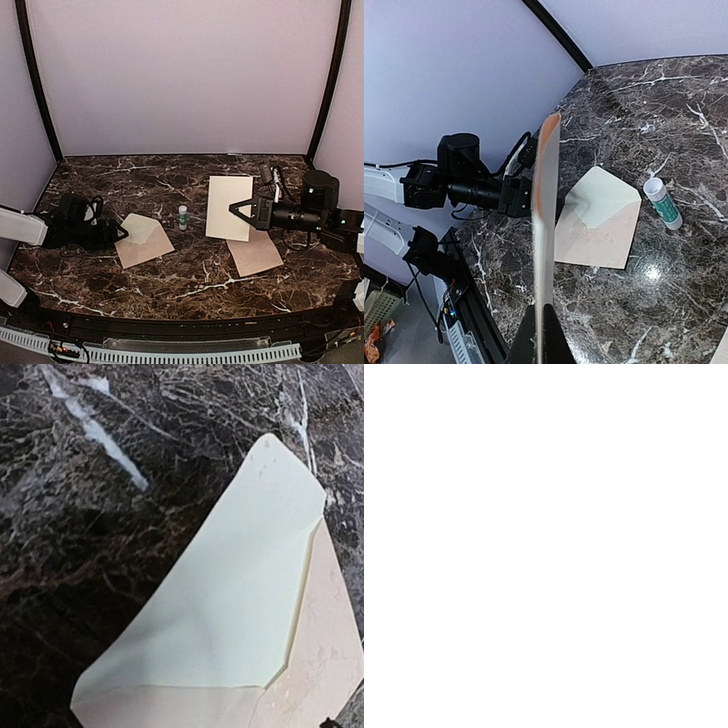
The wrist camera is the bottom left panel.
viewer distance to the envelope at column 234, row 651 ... 0.138 meters
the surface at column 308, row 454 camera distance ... 0.188 meters
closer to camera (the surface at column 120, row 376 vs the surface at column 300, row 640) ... the surface at column 120, row 376
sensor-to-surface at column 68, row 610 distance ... 0.102 meters
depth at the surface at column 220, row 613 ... 0.135 meters
